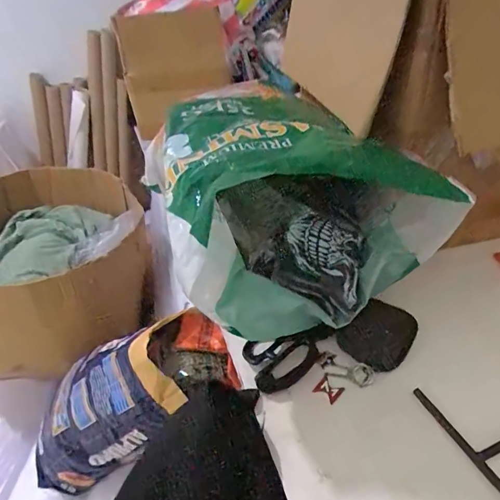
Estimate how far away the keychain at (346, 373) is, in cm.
50.6
